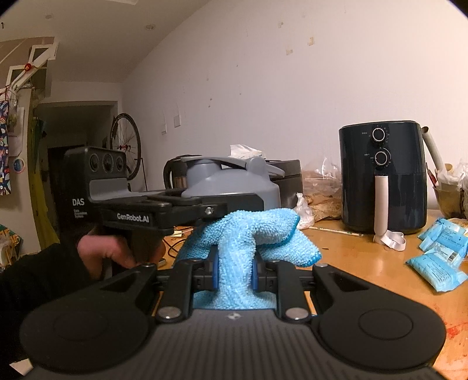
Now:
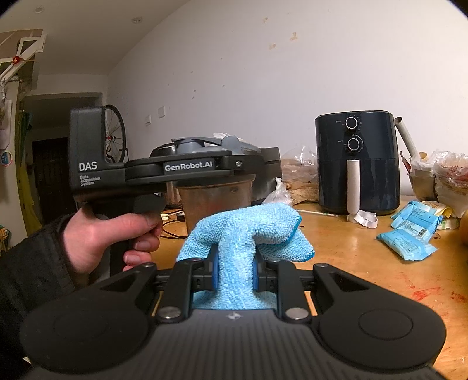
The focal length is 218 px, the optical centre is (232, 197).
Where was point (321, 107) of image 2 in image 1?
[342, 115]
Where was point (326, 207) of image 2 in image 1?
[350, 225]
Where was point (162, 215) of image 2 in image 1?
[176, 232]
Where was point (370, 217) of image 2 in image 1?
[397, 239]
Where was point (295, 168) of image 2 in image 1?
[316, 182]
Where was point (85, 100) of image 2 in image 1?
[100, 108]
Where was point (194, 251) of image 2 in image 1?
moved
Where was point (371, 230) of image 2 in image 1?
[399, 252]
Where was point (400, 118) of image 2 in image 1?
[426, 128]
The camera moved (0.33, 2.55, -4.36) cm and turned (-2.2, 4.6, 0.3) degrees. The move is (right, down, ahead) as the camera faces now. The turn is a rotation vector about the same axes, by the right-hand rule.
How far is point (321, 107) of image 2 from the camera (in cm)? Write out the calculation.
In image 1: (342, 115)
Lens distortion: too large to triangulate
Estimated depth ≈ 90.7 cm
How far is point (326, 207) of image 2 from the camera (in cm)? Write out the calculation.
In image 1: (350, 225)
Lens distortion: too large to triangulate
Estimated depth ≈ 58.8 cm
